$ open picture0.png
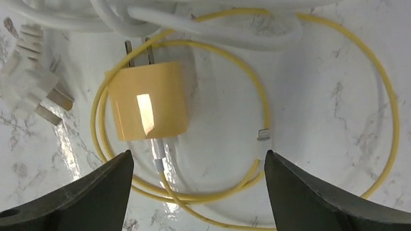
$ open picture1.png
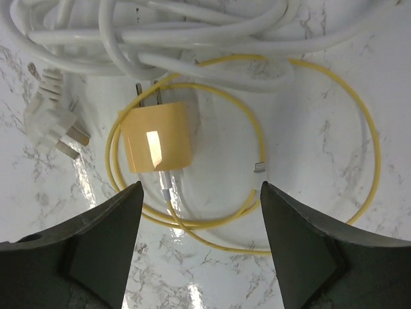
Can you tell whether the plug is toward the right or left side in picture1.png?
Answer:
Left.
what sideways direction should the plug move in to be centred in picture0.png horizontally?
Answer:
Right.
